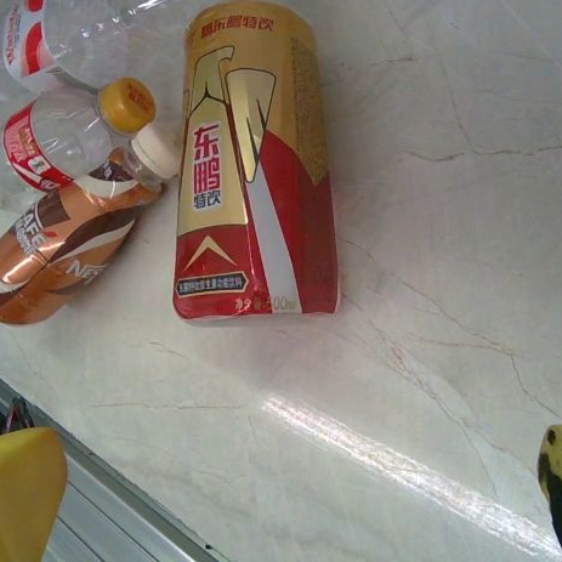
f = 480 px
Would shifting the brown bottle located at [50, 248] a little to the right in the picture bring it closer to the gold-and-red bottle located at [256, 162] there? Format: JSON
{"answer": "yes"}
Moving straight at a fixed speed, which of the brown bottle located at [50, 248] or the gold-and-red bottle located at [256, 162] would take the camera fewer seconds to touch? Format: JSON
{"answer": "the gold-and-red bottle"}
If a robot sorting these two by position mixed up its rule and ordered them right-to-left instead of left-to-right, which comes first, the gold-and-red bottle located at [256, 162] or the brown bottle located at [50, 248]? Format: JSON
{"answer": "the gold-and-red bottle"}
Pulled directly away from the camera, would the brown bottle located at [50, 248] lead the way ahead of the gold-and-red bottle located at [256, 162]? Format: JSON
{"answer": "yes"}
